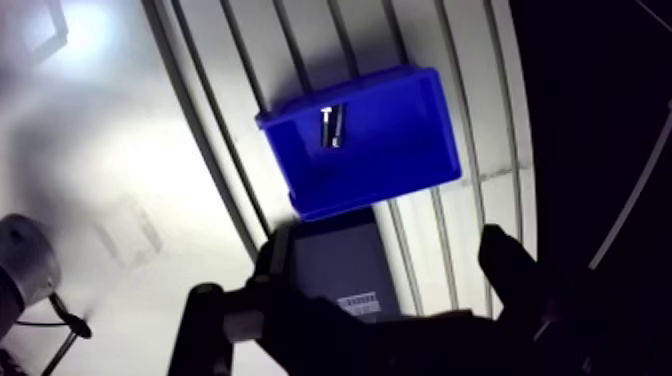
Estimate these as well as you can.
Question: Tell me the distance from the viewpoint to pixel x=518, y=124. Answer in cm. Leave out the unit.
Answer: 37.7

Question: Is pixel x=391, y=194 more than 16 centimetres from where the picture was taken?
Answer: yep

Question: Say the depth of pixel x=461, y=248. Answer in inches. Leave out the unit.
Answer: 17.7

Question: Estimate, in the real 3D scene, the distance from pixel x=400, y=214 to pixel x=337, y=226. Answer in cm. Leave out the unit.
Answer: 7.6

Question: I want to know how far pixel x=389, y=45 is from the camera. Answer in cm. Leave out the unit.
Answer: 35.2

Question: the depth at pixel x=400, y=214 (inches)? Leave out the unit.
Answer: 17.1

